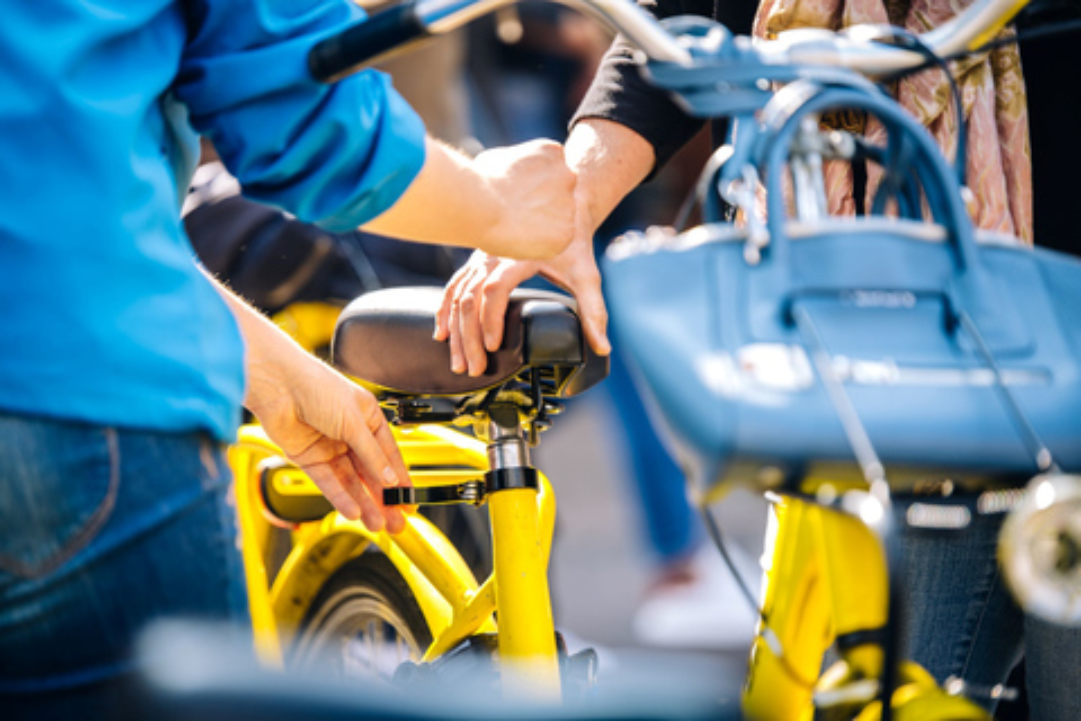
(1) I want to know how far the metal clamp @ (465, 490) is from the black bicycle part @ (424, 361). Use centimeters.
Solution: 12.5
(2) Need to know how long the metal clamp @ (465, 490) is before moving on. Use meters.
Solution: 0.131
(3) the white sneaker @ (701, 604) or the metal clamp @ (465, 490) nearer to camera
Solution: metal clamp
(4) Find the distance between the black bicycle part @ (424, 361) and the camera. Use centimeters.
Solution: 162.2
